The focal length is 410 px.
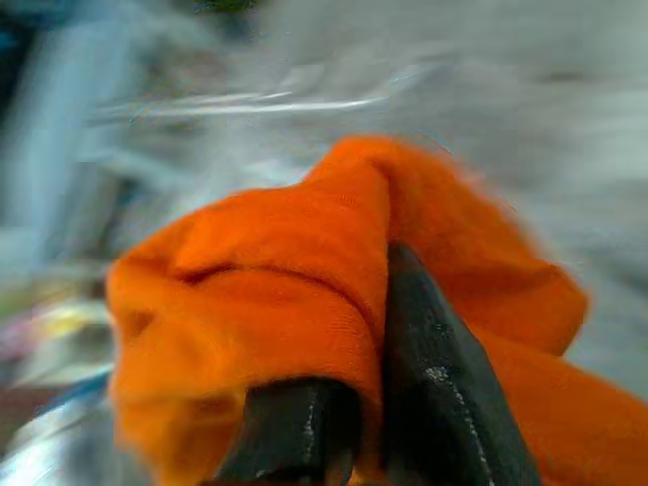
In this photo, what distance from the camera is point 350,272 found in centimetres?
6.4

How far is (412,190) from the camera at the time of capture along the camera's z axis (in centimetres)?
10.7

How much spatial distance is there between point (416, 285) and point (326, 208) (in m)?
0.021

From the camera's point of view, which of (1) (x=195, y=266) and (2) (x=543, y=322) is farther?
(2) (x=543, y=322)

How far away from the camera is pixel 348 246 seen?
6.8 cm

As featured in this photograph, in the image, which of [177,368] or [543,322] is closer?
[177,368]

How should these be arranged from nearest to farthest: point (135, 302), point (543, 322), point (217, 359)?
point (217, 359) < point (135, 302) < point (543, 322)

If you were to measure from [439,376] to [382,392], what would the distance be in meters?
0.010

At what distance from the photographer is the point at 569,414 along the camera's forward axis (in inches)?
2.95

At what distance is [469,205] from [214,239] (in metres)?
0.076

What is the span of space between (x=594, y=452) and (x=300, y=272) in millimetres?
60

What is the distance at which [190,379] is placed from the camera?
0.220ft

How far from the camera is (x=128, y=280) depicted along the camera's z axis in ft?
0.273

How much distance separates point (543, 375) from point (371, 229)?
43 mm

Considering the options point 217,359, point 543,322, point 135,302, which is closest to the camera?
point 217,359

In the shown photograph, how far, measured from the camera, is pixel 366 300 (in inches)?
2.46

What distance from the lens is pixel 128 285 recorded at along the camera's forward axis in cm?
8.3

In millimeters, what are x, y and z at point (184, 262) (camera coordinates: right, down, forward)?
(-25, 4, 77)

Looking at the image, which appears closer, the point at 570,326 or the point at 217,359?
the point at 217,359

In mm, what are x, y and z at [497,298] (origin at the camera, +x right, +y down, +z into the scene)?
(49, 16, 114)

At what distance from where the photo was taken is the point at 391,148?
107 millimetres

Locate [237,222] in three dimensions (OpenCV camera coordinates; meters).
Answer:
(-0.015, -0.003, 0.076)

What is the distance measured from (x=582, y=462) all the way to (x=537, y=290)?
2.26 inches
